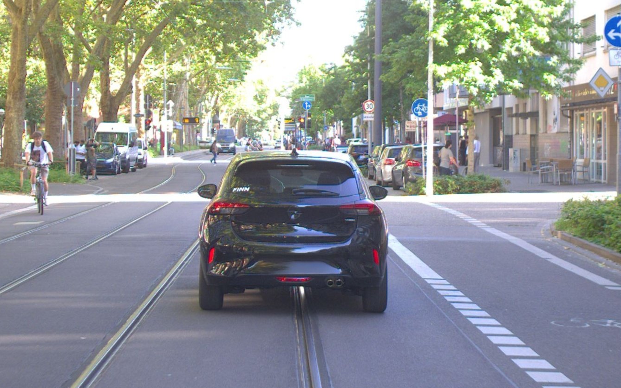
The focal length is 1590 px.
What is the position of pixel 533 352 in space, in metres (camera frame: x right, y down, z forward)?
(1.69, 1.20, 12.14)

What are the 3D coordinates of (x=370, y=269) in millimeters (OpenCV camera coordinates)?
(507, 634, 13480)

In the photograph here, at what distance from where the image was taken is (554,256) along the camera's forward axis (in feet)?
74.5

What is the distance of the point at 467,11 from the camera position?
48.2 m

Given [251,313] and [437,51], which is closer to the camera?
[251,313]

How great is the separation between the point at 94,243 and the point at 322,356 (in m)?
12.9

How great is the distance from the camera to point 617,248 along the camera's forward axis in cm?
2355

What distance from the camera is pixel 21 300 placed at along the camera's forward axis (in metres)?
15.3

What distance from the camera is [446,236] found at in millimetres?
26265

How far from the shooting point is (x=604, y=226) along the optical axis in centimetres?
2533

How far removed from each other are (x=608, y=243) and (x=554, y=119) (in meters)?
41.8

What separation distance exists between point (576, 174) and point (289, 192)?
43398 mm

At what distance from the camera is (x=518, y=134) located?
78962 mm

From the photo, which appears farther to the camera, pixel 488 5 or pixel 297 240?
pixel 488 5

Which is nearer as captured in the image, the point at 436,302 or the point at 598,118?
the point at 436,302

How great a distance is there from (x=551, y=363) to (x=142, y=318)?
3811 mm

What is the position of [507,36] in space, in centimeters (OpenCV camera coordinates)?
(589, -467, 4744)

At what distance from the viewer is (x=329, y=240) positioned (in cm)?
1347

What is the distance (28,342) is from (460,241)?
14270mm

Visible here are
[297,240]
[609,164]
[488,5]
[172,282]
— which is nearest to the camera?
[297,240]

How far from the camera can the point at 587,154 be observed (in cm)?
5776

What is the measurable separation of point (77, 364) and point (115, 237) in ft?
47.7

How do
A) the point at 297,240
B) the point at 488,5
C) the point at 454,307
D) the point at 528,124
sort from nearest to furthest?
the point at 297,240, the point at 454,307, the point at 488,5, the point at 528,124
